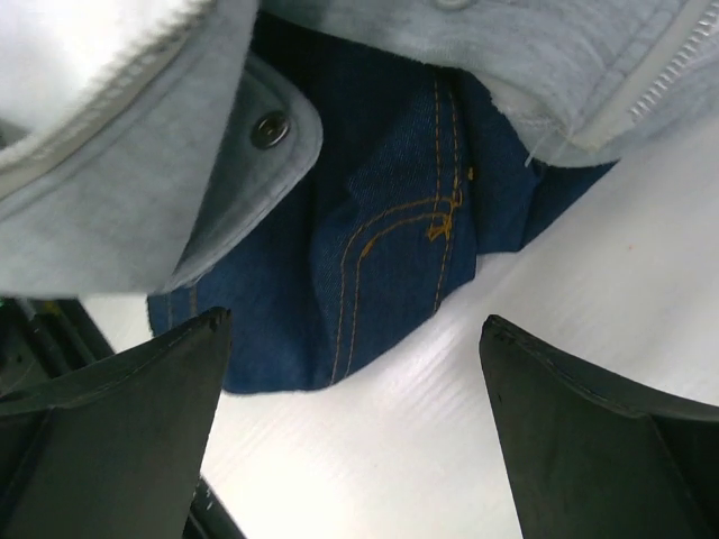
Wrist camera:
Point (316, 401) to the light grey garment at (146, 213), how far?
159 mm
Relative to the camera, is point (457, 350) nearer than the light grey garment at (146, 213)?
no
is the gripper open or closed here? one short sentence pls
The gripper is open.
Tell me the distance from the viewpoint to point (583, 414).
80 mm
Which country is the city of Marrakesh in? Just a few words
Morocco
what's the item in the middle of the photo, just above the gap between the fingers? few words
dark blue denim garment
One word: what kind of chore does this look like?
Laundry
